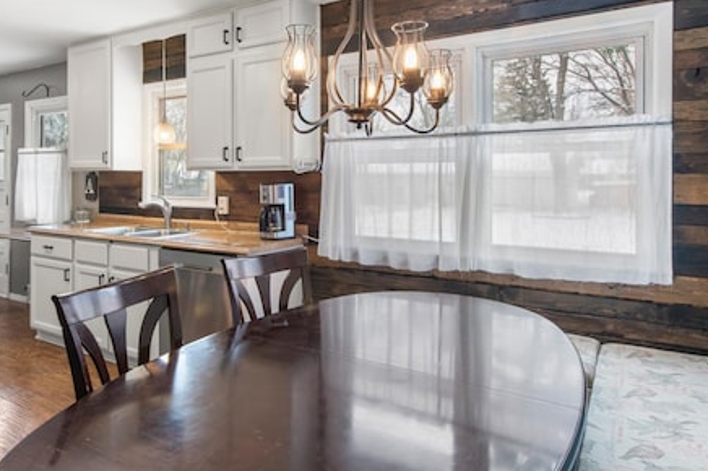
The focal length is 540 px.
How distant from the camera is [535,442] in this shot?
1.05 meters

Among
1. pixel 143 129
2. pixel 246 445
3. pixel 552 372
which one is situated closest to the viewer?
pixel 246 445

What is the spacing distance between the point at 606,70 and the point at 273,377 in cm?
217

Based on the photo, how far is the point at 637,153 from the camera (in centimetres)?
245

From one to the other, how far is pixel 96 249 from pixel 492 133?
8.65 feet

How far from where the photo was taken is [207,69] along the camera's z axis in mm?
3427

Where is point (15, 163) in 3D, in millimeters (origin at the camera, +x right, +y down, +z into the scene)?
(-3512, -746, 5298)

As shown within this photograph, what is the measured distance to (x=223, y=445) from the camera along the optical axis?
98cm

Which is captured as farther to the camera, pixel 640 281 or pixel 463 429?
pixel 640 281

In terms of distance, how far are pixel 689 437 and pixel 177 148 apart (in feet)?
11.9

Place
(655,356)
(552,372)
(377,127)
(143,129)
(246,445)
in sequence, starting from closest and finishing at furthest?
1. (246,445)
2. (552,372)
3. (655,356)
4. (377,127)
5. (143,129)

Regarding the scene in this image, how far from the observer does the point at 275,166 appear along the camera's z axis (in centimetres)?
326

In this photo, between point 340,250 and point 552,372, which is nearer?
point 552,372

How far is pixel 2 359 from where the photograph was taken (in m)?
3.54

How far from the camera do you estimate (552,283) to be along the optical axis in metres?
2.75

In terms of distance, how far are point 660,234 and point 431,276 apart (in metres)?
1.09

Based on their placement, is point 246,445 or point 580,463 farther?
point 580,463

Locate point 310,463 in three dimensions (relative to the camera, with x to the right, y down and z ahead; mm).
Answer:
(-75, 380, 935)

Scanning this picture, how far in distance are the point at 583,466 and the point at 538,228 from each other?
1.33 metres

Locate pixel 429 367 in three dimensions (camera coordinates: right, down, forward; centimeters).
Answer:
(19, 34, 146)

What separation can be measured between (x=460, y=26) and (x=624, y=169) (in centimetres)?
111

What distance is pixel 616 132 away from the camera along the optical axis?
2.48 metres

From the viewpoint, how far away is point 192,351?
1505mm
